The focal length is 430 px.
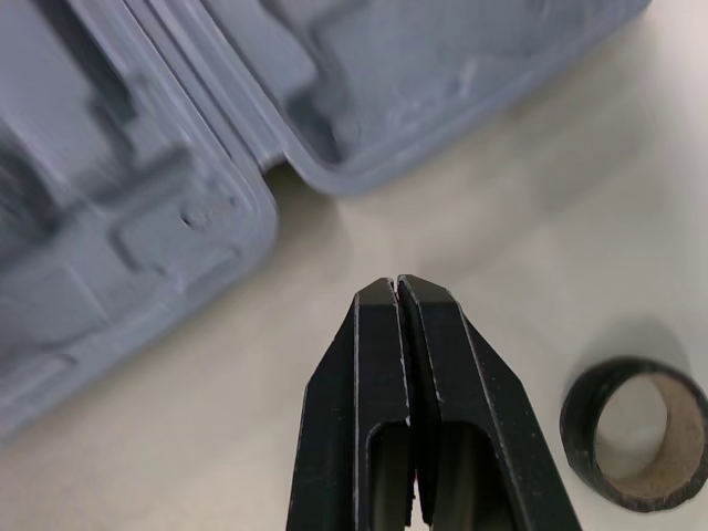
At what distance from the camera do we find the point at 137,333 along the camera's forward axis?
10.2cm

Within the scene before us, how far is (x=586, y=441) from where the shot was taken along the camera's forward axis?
11.8 centimetres

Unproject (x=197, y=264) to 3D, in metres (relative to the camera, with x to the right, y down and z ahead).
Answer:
(-0.038, -0.001, 0.103)

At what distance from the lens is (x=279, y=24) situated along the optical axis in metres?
0.115

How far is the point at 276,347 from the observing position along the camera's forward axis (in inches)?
4.49

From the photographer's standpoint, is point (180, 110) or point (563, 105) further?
point (563, 105)

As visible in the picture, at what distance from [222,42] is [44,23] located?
0.042 meters

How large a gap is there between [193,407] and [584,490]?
0.364 ft

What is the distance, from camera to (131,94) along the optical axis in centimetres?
10.3

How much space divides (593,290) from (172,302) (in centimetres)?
11.7

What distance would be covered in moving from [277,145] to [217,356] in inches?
2.20

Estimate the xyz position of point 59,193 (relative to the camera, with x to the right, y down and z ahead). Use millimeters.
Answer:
(-74, -18, 106)

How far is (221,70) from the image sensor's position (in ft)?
0.359

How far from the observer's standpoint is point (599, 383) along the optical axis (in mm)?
121

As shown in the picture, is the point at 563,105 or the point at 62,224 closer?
the point at 62,224

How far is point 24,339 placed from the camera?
0.337 feet

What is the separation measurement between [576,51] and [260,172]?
94 millimetres

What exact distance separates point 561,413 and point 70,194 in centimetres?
14.3

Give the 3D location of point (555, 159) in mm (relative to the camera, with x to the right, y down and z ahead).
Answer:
(60, -32, 129)

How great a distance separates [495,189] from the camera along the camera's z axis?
125 mm
